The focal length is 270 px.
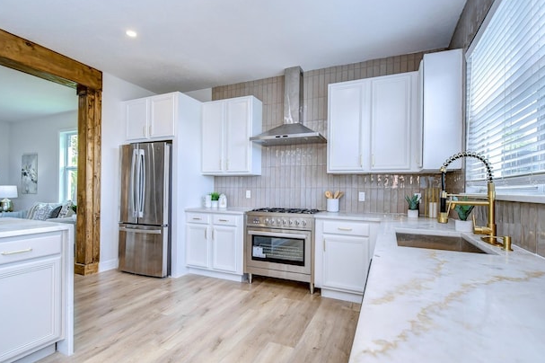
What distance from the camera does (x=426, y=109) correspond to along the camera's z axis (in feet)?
7.68

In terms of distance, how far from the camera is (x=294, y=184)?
3.57 m

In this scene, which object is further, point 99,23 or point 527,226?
point 99,23

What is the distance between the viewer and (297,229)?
116 inches

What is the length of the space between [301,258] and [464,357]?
2610 millimetres

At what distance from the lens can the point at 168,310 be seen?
8.10 ft

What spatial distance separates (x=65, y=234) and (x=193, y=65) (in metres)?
2.41

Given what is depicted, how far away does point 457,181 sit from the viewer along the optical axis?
7.93ft

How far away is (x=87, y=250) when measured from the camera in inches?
136

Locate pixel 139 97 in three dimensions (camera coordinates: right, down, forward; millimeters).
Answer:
(-1999, -1264, 4134)

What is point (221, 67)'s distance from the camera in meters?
3.46

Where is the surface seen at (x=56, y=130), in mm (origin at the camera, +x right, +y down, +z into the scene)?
(-4550, -1067, 5798)

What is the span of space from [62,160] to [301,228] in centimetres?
553

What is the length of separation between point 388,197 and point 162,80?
3404mm

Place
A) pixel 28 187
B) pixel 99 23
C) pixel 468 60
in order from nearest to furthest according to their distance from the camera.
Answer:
pixel 468 60 < pixel 99 23 < pixel 28 187

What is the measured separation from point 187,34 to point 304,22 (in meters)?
1.16

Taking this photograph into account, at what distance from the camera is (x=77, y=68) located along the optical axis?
3308mm

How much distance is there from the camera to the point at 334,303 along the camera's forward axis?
8.81 ft

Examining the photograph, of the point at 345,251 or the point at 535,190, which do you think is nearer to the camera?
the point at 535,190

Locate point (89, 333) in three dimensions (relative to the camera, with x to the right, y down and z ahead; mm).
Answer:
(-1375, 1144, 2068)

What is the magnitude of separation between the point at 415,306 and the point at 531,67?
1.29m

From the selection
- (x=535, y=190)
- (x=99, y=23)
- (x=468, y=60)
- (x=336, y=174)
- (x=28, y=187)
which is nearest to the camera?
(x=535, y=190)

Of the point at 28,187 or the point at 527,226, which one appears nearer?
the point at 527,226
